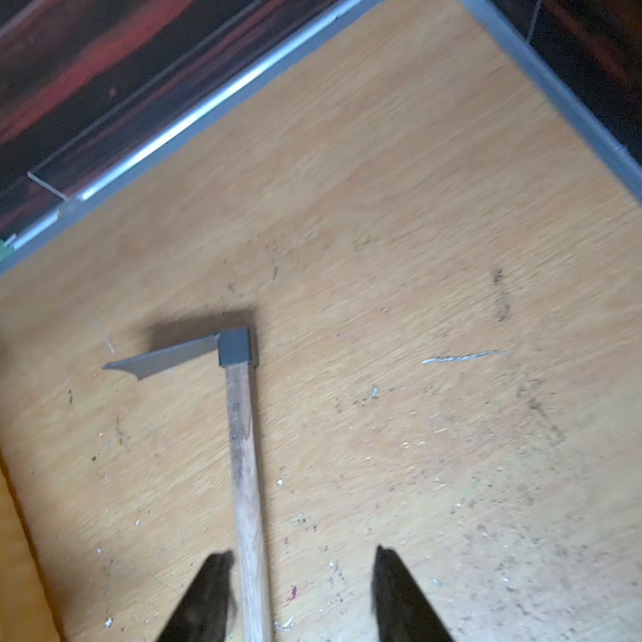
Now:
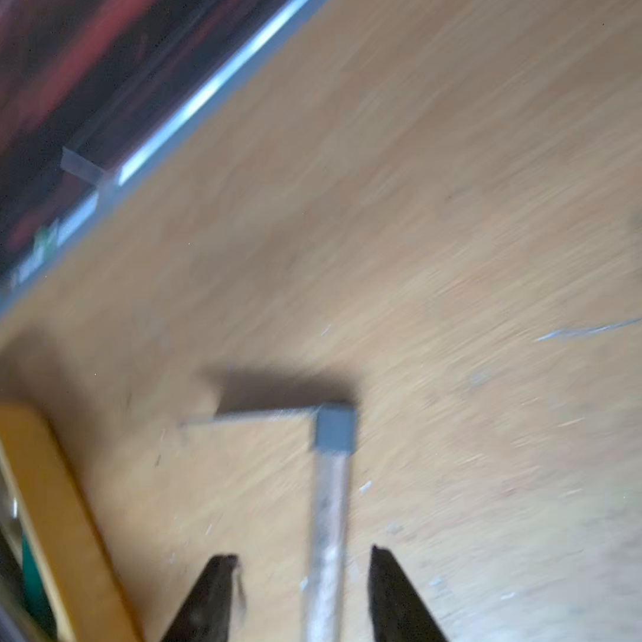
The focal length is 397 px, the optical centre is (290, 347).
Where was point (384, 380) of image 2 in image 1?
[301, 390]
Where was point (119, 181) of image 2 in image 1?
[80, 201]
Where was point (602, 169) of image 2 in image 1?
[472, 236]
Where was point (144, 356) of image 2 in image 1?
[90, 360]
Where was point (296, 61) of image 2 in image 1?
[248, 119]
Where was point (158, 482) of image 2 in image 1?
[93, 478]
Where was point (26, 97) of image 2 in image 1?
[0, 118]
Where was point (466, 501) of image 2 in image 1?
[360, 494]
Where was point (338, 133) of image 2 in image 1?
[278, 183]
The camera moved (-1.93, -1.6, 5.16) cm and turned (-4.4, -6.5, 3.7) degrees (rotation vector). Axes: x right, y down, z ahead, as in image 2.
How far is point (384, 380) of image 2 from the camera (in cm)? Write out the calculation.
Same point in image 1: (301, 390)
Lens distortion: small
Corrected for the turn = (301, 390) rotated by (4.4, 6.5, -3.7) degrees = (348, 357)
Disparity in x = 348 − 384 = -36 px
Pixels from centre = 348 − 290 = 58 px
Depth = (focal length × move right − pixels from centre × move ahead) ÷ disparity = (397 × (-1.93) − 58 × 5.16) ÷ (-36) = (-766.21 − 299.28) ÷ (-36) = -1065.49 ÷ (-36) = 29.6 cm
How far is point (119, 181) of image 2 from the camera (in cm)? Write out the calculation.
Same point in image 1: (80, 201)
Lens distortion: small, but non-square pixels can throw off triangulation
Depth by eye ≈ 44.7 cm
